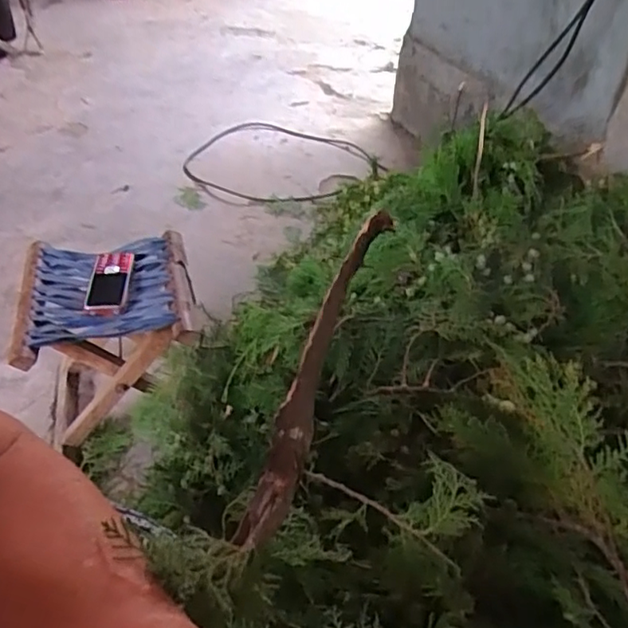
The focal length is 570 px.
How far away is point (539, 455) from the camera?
1.618 feet

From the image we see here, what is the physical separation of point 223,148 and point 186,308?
931mm

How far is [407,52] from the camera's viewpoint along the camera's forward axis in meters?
1.74

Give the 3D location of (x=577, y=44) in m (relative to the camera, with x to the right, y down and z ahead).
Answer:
(0.534, -0.547, 1.156)

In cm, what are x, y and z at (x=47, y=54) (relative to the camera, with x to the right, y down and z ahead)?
(-101.0, -98.3, 216.0)

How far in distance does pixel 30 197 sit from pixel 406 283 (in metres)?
1.00

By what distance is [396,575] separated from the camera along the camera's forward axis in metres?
0.55

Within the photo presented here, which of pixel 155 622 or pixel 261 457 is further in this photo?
pixel 261 457

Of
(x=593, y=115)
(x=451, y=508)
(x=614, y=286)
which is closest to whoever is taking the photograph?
(x=451, y=508)

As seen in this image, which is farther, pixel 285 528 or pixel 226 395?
pixel 226 395

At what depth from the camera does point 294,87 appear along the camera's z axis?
1.89 meters

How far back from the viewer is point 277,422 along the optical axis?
2.634 ft

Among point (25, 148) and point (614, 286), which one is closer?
point (614, 286)

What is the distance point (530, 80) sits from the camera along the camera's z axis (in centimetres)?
115.5

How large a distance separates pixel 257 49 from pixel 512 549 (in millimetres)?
2091

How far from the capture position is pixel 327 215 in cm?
132.3

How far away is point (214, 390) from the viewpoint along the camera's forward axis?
0.82m

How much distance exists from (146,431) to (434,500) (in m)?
0.62

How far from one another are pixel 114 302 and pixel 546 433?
1.888 feet

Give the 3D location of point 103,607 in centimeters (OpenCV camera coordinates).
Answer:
(-8.9, 12.4, 24.0)

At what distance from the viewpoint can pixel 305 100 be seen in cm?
179.9

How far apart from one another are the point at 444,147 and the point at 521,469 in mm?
698

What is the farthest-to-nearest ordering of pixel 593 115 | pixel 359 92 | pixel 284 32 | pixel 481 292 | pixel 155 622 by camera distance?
pixel 284 32
pixel 359 92
pixel 593 115
pixel 481 292
pixel 155 622
